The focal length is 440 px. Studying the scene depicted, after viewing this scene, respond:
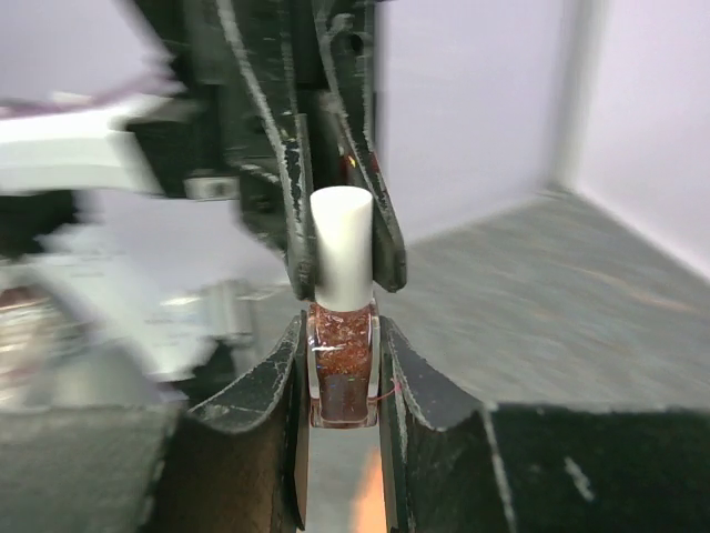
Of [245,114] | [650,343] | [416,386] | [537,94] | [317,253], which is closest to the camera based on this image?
[416,386]

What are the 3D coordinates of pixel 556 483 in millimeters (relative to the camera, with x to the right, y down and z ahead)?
(15, 15, 31)

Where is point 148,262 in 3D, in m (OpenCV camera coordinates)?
(-0.370, -0.008, 0.779)

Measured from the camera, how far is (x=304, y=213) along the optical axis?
111 mm

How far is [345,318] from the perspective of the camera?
0.383 ft

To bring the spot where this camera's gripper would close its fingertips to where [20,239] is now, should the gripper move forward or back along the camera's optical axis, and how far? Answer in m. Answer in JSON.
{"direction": "forward", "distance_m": 0.228}

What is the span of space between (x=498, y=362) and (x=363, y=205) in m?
0.58

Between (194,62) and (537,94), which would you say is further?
(537,94)

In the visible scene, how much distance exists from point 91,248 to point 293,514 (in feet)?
1.36

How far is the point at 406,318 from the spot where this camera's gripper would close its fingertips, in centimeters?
57.8

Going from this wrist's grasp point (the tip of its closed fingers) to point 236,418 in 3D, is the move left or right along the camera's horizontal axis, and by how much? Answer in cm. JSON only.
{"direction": "left", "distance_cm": 1.7}

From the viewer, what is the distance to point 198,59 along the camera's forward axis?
155 millimetres

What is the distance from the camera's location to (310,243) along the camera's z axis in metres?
0.11

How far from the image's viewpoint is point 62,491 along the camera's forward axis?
0.03m

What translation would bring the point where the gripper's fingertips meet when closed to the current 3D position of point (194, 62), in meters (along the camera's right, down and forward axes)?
(-0.056, -0.095, 0.008)

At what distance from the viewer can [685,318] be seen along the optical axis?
632mm

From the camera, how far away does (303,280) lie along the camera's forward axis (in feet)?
0.36

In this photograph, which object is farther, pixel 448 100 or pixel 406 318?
pixel 448 100

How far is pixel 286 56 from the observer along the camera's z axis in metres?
0.13

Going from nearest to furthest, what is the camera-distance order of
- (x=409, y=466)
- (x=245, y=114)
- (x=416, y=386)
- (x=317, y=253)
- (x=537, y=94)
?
(x=409, y=466), (x=416, y=386), (x=317, y=253), (x=245, y=114), (x=537, y=94)

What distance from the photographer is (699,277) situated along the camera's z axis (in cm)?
68.6

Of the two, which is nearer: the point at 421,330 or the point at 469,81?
the point at 421,330

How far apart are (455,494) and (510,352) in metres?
0.63

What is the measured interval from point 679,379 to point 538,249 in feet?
1.01

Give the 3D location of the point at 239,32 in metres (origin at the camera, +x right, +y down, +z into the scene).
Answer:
(-0.034, -0.071, 0.130)

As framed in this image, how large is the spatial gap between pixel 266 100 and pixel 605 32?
0.86 metres

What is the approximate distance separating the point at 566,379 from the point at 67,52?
2.588 feet
